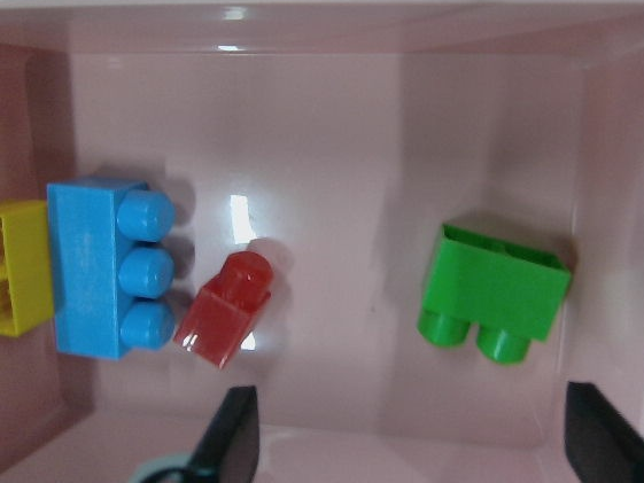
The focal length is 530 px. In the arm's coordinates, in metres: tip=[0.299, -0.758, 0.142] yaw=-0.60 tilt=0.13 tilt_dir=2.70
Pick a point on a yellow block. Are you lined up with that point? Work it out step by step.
Yellow block: at (26, 290)
Where the gripper would land: (421, 297)
Gap right in the image ≈ -0.199 m
Gap up in the image ≈ 0.006 m
Image right, in the arm's axes = (cos(yaw), sin(yaw)) = (cos(-0.60), sin(-0.60)) = (0.825, -0.565)
Image up, in the arm's axes = (-sin(yaw), cos(yaw)) = (0.565, 0.825)
Move = gap right × image right + gap up × image up = -0.199 × (0.825, -0.565) + 0.006 × (0.565, 0.825) = (-0.161, 0.117) m
New position = tip + move = (0.299, -0.758) + (-0.161, 0.117) = (0.138, -0.641) m
Distance to move = √((-0.161)² + 0.117²) = 0.199 m
Lined up (within 0.02 m)? 0.199 ≥ 0.02, so no
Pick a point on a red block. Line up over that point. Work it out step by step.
Red block: at (227, 305)
Where the gripper would land: (421, 297)
Gap right in the image ≈ -0.101 m
Gap up in the image ≈ -0.007 m
Image right, in the arm's axes = (cos(yaw), sin(yaw)) = (cos(-0.60), sin(-0.60)) = (0.825, -0.565)
Image up, in the arm's axes = (-sin(yaw), cos(yaw)) = (0.565, 0.825)
Move = gap right × image right + gap up × image up = -0.101 × (0.825, -0.565) + (-0.007) × (0.565, 0.825) = (-0.087, 0.051) m
New position = tip + move = (0.299, -0.758) + (-0.087, 0.051) = (0.212, -0.707) m
Distance to move = √((-0.087)² + 0.051²) = 0.101 m
Already lined up (within 0.02 m)? 0.101 ≥ 0.02, so no
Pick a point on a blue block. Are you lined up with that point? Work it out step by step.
Blue block: at (106, 221)
Where the gripper would land: (421, 297)
Gap right in the image ≈ -0.159 m
Gap up in the image ≈ 0.039 m
Image right, in the arm's axes = (cos(yaw), sin(yaw)) = (cos(-0.60), sin(-0.60)) = (0.825, -0.565)
Image up, in the arm's axes = (-sin(yaw), cos(yaw)) = (0.565, 0.825)
Move = gap right × image right + gap up × image up = -0.159 × (0.825, -0.565) + 0.039 × (0.565, 0.825) = (-0.109, 0.122) m
New position = tip + move = (0.299, -0.758) + (-0.109, 0.122) = (0.190, -0.636) m
Distance to move = √((-0.109)² + 0.122²) = 0.164 m
Lined up (within 0.02 m)? 0.164 ≥ 0.02, so no
